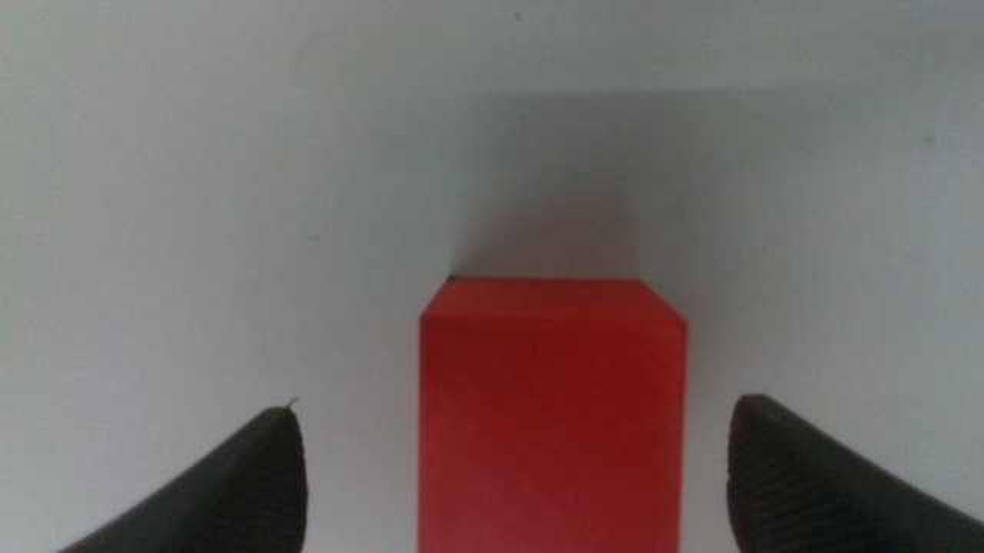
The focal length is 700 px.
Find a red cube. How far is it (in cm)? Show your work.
Position in the image: (549, 415)
Endpoints: (420, 415), (683, 415)
Apparent span = 683 - 420 = 263 px
Real span ≈ 5.1 cm
Distance from the camera = focal length * real span / apparent span = 700 * 5.1 / 263 = 13.6 cm
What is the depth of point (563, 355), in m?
0.131
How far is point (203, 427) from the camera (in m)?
0.181
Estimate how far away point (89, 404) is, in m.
0.180
